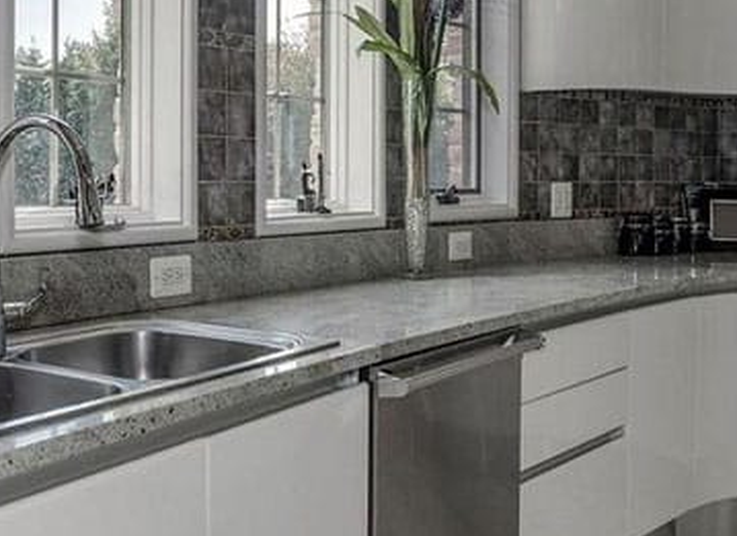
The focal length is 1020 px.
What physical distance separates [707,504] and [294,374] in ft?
6.16

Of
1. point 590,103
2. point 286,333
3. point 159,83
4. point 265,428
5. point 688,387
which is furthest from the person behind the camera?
point 590,103

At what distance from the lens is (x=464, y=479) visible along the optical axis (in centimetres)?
204

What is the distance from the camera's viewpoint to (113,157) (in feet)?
7.43

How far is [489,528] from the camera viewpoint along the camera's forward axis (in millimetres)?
2123

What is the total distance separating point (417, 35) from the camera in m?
2.66

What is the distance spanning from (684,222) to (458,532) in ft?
6.86

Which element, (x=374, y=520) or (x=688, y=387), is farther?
(x=688, y=387)

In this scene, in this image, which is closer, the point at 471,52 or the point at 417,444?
the point at 417,444

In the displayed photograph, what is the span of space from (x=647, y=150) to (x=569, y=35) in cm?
80

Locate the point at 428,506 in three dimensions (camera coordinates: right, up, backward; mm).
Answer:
(107, -431, -1938)

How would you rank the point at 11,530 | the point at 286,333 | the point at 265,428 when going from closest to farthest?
1. the point at 11,530
2. the point at 265,428
3. the point at 286,333

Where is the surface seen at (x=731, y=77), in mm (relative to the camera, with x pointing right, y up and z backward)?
(1224, 649, -3444)

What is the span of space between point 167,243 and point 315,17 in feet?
2.96

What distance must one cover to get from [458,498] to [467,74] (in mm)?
1262

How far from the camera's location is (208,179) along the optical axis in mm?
2293

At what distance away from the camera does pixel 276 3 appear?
2627 mm

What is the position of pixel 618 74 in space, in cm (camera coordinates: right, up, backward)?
(79, 61, -320)

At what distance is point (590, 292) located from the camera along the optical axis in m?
2.48

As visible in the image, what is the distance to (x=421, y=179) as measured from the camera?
2.73 m

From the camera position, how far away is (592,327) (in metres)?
2.48

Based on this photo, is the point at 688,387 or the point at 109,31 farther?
the point at 688,387

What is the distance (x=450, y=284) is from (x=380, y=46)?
63 cm
